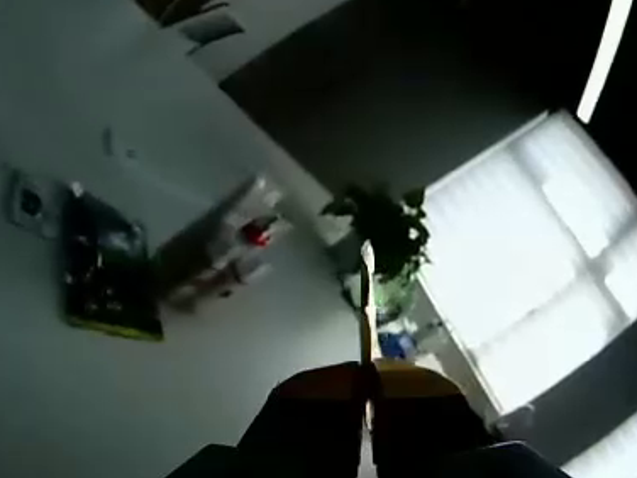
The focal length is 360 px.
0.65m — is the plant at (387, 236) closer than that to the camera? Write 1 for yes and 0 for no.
0

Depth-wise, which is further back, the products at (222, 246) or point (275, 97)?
point (275, 97)

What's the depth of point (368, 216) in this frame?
approximately 1.18m

